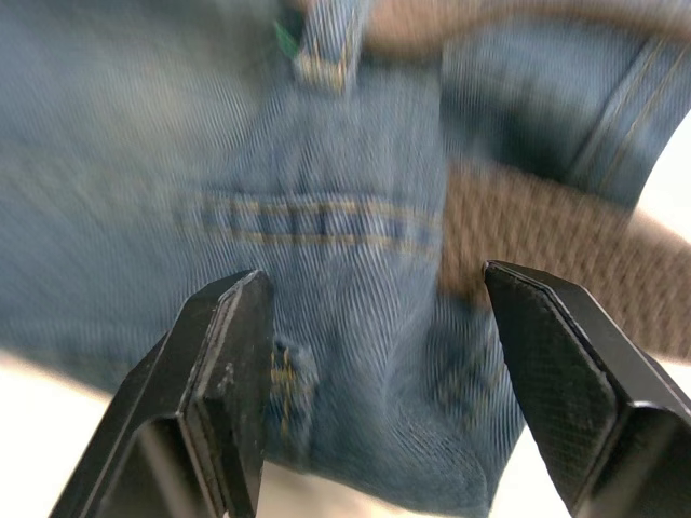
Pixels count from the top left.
What is the distance between the camera and point x=568, y=437? A rough figure will do.
68 mm
What is the distance between the camera and point x=297, y=307? A rough figure will do.
97 mm
What is the distance between the camera and point x=674, y=72? A rough figure will do.
113 mm
What is the distance between the camera and point x=468, y=243? A rough figure will do.
104 mm
What is the distance between the camera and point x=677, y=419? A rough figure will do.
53 mm
